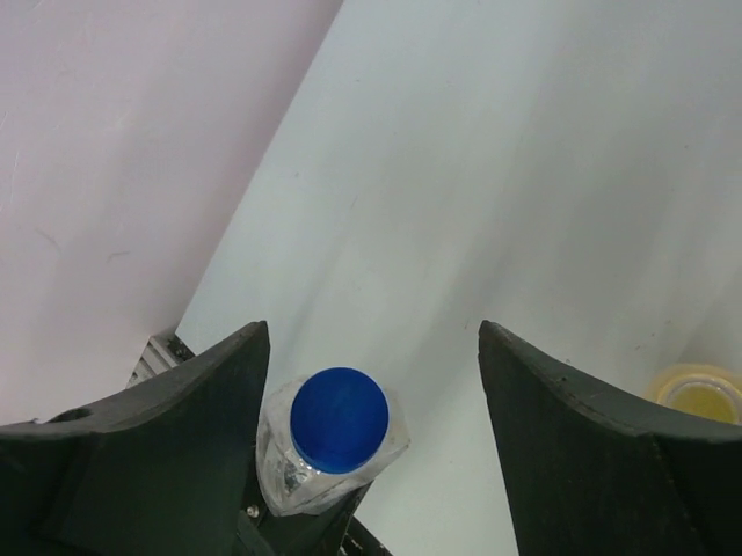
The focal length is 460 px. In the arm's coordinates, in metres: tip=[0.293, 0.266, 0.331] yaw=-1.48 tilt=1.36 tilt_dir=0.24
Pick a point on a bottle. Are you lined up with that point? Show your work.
Bottle: pixel (331, 429)
Going straight down, the gripper lands at: (583, 425)
Offset right in the image ≈ -0.010 m
Offset up in the image ≈ -0.030 m
Image right, in the arm's axes = (cos(yaw), sin(yaw)) = (cos(-1.48), sin(-1.48)) = (0.091, -0.996)
Image up, in the arm's axes = (-sin(yaw), cos(yaw)) = (0.996, 0.091)
Move = offset right × image right + offset up × image up = -0.010 × (0.091, -0.996) + (-0.030) × (0.996, 0.091) = (-0.031, 0.007) m
Target = tip + move = (0.293, 0.266) + (-0.031, 0.007) = (0.262, 0.273) m
Distance to move = √((-0.031)² + 0.007²) = 0.032 m
Lined up (within 0.02 m)? 0.032 ≥ 0.02, so no
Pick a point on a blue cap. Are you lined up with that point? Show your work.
Blue cap: pixel (339, 408)
Going straight down, the gripper lands at: (583, 425)
Offset right in the image ≈ -0.006 m
Offset up in the image ≈ -0.025 m, ignoring height (the point only appears above the landing spot because of the viewpoint)
Image right, in the arm's axes = (cos(yaw), sin(yaw)) = (cos(-1.48), sin(-1.48)) = (0.091, -0.996)
Image up, in the arm's axes = (-sin(yaw), cos(yaw)) = (0.996, 0.091)
Move = offset right × image right + offset up × image up = -0.006 × (0.091, -0.996) + (-0.025) × (0.996, 0.091) = (-0.025, 0.004) m
Target = tip + move = (0.293, 0.266) + (-0.025, 0.004) = (0.268, 0.270) m
Distance to move = √((-0.025)² + 0.004²) = 0.025 m
Lined up (within 0.02 m)? 0.025 ≥ 0.02, so no
